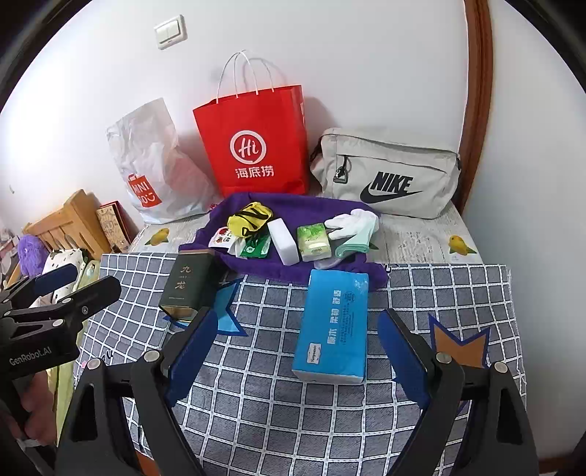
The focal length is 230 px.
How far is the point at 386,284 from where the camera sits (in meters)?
0.365

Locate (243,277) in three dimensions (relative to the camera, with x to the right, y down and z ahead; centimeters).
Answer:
(-10.2, 5.3, 41.1)

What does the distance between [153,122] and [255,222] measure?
33.1cm

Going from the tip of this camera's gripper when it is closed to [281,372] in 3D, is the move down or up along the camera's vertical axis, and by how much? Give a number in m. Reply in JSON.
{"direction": "down", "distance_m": 0.139}

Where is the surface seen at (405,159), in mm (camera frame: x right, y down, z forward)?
(237, -195, 425)

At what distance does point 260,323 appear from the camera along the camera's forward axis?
34.8 cm

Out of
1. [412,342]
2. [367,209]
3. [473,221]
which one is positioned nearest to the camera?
[412,342]

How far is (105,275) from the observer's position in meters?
0.448

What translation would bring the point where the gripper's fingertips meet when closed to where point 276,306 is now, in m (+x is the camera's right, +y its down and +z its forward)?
(-0.037, 0.058, 0.237)

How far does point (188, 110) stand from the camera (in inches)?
19.25

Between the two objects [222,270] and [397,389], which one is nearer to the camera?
[397,389]

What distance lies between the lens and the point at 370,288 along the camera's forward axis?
14.22 inches

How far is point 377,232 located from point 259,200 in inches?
11.36

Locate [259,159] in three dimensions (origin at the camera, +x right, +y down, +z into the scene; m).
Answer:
(-0.087, -0.204, 0.478)

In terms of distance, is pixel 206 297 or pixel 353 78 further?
pixel 353 78

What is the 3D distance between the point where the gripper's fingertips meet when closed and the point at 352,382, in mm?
195

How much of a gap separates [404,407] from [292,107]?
0.541 metres

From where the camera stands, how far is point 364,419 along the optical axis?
0.217 meters

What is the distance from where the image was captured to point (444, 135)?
1.626ft

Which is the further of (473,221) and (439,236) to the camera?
(473,221)

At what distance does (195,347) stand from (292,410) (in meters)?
0.249

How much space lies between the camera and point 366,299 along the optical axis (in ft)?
0.971

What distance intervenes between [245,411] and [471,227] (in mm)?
774

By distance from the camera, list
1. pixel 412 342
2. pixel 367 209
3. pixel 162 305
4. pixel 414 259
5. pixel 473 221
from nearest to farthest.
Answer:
pixel 412 342 < pixel 162 305 < pixel 414 259 < pixel 367 209 < pixel 473 221

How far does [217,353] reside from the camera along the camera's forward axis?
31.3 centimetres

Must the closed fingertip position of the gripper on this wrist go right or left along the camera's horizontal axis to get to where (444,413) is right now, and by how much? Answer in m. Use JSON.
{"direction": "right", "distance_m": 0.041}

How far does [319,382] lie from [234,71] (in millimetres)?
672
